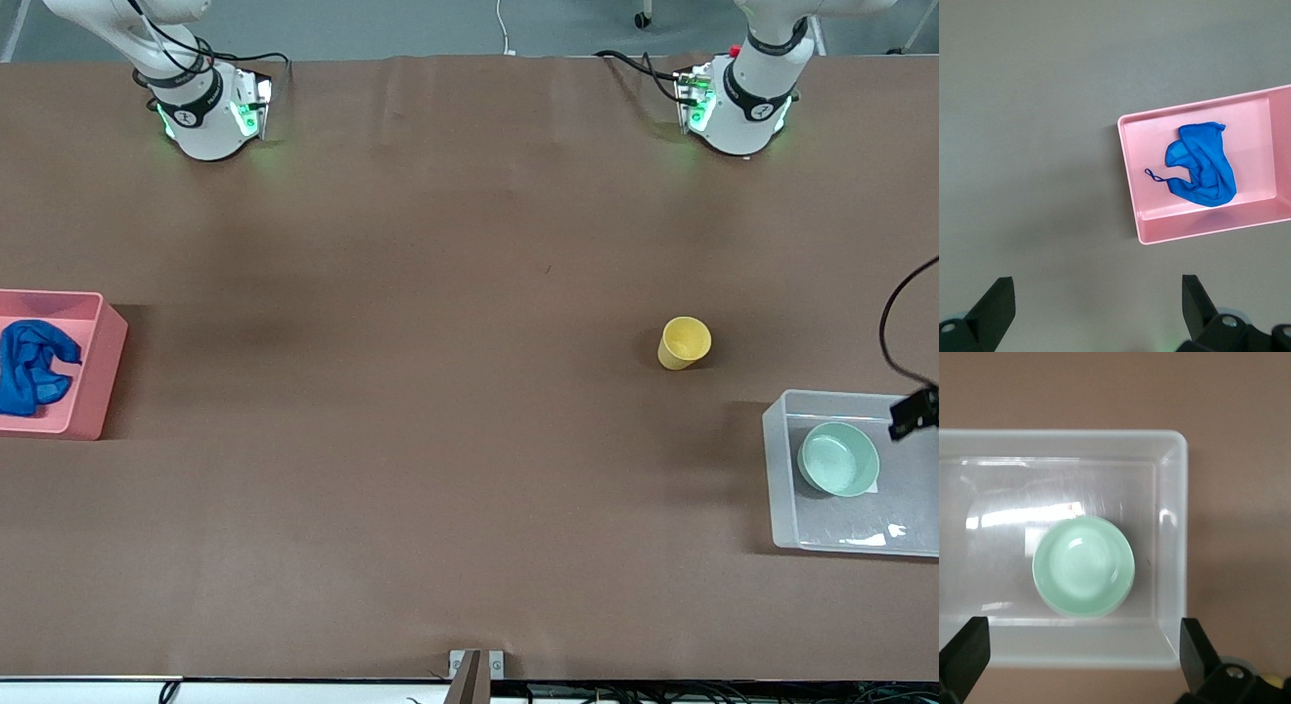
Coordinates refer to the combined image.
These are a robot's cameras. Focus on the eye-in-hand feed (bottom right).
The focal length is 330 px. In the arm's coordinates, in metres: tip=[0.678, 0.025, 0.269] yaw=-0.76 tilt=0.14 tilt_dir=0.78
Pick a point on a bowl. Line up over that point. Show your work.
Bowl: pixel (1083, 566)
Spot straight below the gripper: (1097, 572)
Gap right in the picture ≈ -0.017 m
Gap up in the picture ≈ 0.008 m
Picture right, in the arm's axes = (cos(yaw), sin(yaw)) = (cos(-0.76), sin(-0.76)) = (0.725, -0.689)
Picture up, in the arm's axes = (-sin(yaw), cos(yaw)) = (0.689, 0.725)
Move = gap right × picture right + gap up × picture up = -0.017 × (0.725, -0.689) + 0.008 × (0.689, 0.725) = (-0.007, 0.018) m
Target = tip + move = (0.678, 0.025) + (-0.007, 0.018) = (0.671, 0.043) m
Length of the move = √((-0.007)² + 0.018²) = 0.019 m
Lined up before moving (within 0.02 m)? 0.019 < 0.02, so yes
